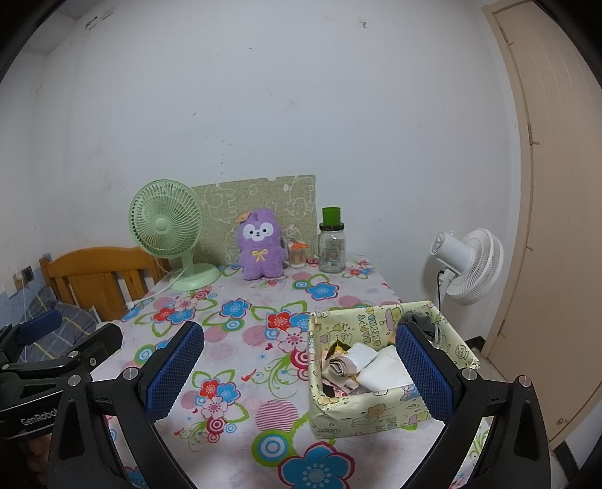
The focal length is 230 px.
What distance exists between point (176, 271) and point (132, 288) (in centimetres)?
29.5

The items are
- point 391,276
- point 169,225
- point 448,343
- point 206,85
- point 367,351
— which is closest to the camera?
point 448,343

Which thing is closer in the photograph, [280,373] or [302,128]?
[280,373]

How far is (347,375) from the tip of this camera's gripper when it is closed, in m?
0.17

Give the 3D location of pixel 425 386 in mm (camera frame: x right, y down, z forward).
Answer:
(50, 51, 72)

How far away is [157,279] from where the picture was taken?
0.75 metres

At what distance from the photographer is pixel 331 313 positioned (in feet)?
1.05

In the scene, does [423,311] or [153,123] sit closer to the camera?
[423,311]

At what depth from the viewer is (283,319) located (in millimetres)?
474

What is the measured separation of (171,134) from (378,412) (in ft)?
2.92

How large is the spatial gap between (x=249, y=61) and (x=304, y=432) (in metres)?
0.95

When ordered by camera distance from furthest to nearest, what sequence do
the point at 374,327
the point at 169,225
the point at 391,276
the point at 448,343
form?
the point at 391,276 → the point at 169,225 → the point at 374,327 → the point at 448,343

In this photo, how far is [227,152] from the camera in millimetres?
670

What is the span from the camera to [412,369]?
0.09 metres

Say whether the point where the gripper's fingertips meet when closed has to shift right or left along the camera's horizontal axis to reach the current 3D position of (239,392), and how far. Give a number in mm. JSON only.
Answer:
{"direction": "left", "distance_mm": 90}

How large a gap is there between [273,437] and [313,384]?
0.11 metres

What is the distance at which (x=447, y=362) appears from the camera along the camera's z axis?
0.226 ft

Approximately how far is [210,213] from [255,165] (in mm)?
221

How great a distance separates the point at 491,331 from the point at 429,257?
775 millimetres

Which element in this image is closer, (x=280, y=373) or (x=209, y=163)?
(x=280, y=373)

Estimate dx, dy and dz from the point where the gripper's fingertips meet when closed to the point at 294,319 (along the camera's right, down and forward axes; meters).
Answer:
(-0.011, 0.093, 0.346)

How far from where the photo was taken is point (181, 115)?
0.60 metres

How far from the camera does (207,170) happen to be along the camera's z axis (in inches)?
26.97

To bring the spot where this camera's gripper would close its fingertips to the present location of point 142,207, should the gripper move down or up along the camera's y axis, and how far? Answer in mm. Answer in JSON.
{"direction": "up", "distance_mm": 167}

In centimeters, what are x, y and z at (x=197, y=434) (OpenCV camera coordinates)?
(-13.5, 23.5, 21.9)

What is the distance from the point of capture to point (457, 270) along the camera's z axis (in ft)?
2.20

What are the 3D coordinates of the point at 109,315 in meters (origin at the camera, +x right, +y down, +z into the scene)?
(-0.896, 0.270, 0.796)
